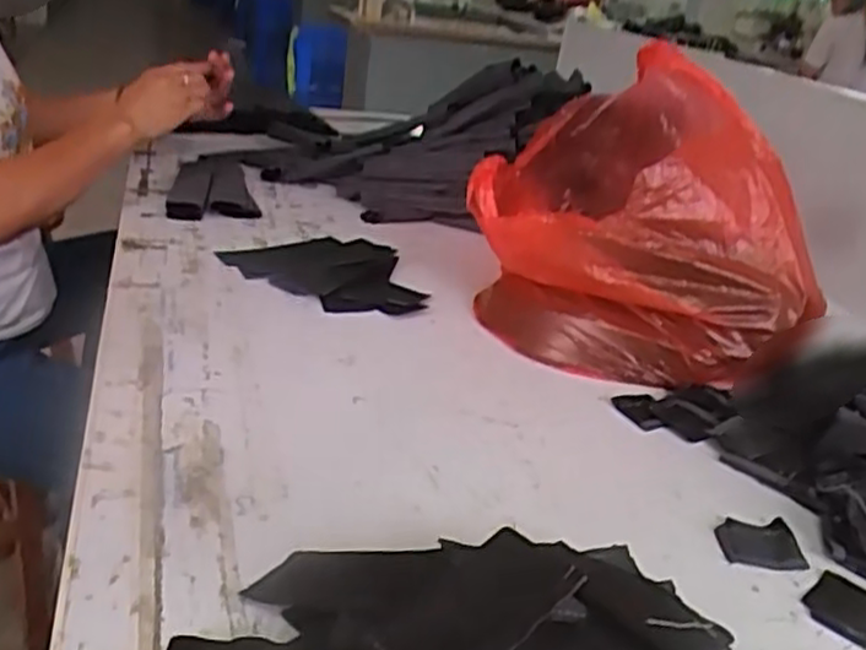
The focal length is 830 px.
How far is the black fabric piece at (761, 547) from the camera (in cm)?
57.2
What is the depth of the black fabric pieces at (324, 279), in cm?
92.5
